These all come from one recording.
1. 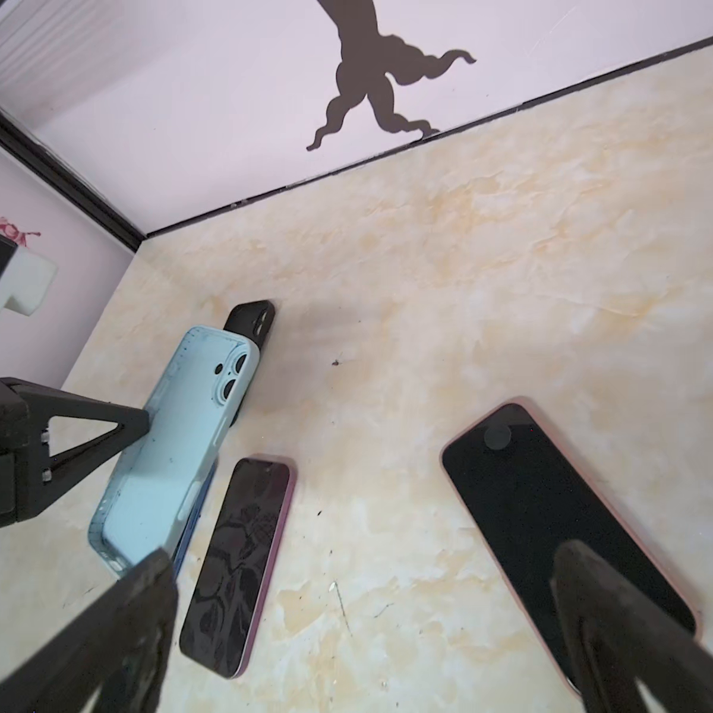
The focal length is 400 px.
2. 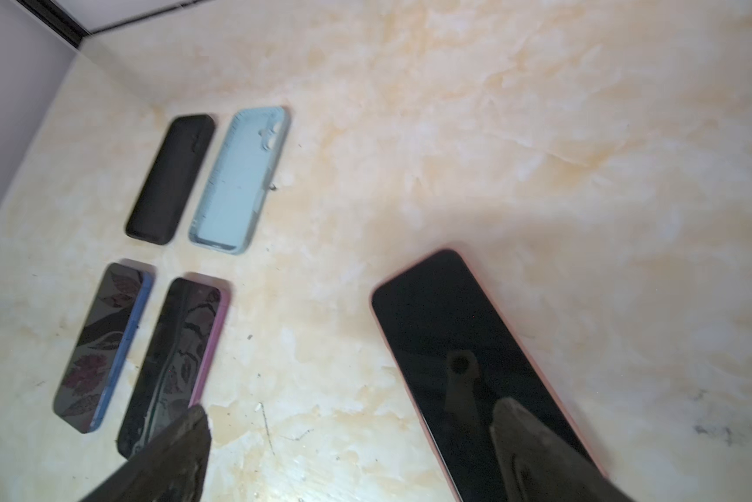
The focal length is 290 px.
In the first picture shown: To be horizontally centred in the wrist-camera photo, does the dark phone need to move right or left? right
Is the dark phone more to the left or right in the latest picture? left
